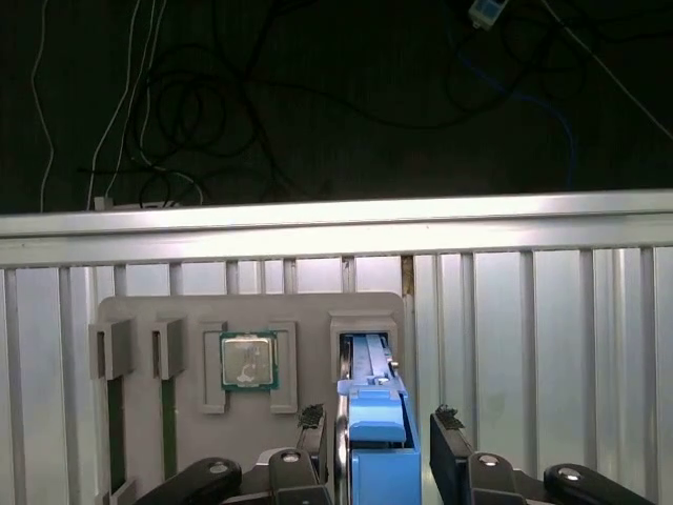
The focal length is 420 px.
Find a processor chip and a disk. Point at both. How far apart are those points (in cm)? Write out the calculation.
Processor chip: pixel (249, 361), depth: about 26.4 cm
Disk: pixel (375, 422), depth: about 12.3 cm
Offset across the image: about 6.9 cm
Depth offset = 26.4 - 12.3 = 14.1 cm
Total distance = sqrt(offset across the image^2 + depth offset^2) = sqrt(6.9^2 + 14.1^2) = 15.7 cm
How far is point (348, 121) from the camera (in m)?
1.103
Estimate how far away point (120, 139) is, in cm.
114.0
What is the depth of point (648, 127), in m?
1.082
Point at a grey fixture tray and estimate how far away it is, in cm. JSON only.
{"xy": [253, 317], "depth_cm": 27.3}
